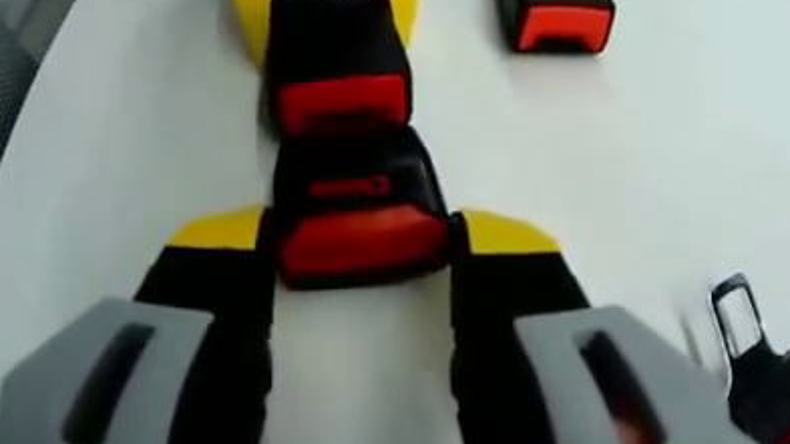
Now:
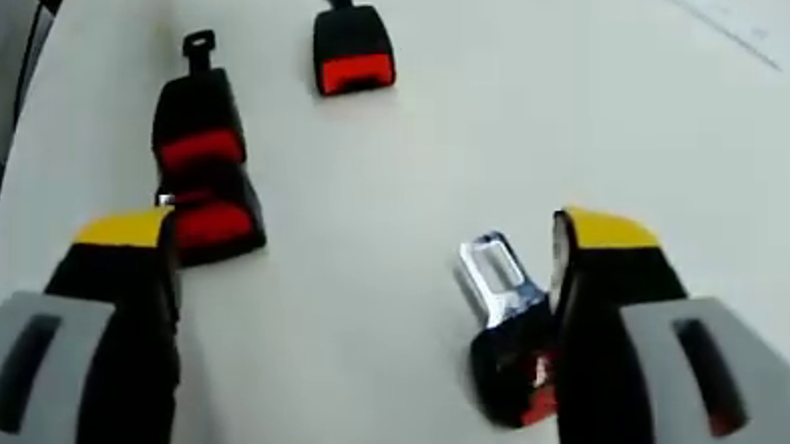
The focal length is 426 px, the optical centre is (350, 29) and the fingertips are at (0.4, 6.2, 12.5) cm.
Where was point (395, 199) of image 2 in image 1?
[619, 212]
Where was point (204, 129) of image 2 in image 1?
[352, 73]
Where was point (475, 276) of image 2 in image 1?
[718, 330]
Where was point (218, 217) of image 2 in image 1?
[394, 227]
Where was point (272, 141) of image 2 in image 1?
[445, 100]
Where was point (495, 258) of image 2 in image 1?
[739, 310]
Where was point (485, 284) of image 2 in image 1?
[728, 340]
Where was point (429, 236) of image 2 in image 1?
[662, 269]
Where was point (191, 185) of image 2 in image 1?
[345, 172]
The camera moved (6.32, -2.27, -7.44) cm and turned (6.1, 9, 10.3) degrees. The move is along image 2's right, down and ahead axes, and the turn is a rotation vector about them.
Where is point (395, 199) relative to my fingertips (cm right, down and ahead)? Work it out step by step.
Match in image 1: (619, 212)
Lens distortion: too large to triangulate
Estimated depth ≈ 19.8 cm
Right of the camera ≈ 2.2 cm
Down from the camera ≈ 8.4 cm
From the fingertips = (right, down, depth) - fingertips = (2.2, 8.4, 19.8) - (0.4, 6.2, 12.5) = (1.8, 2.2, 7.3) cm
Between the fingers? no
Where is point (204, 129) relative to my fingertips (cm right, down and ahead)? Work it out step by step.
Match in image 1: (352, 73)
Lens distortion: too large to triangulate
Estimated depth ≈ 20.4 cm
Right of the camera ≈ -7.5 cm
Down from the camera ≈ 5.1 cm
From the fingertips = (right, down, depth) - fingertips = (-7.5, 5.1, 20.4) - (0.4, 6.2, 12.5) = (-7.9, -1.1, 7.9) cm
Between the fingers? no
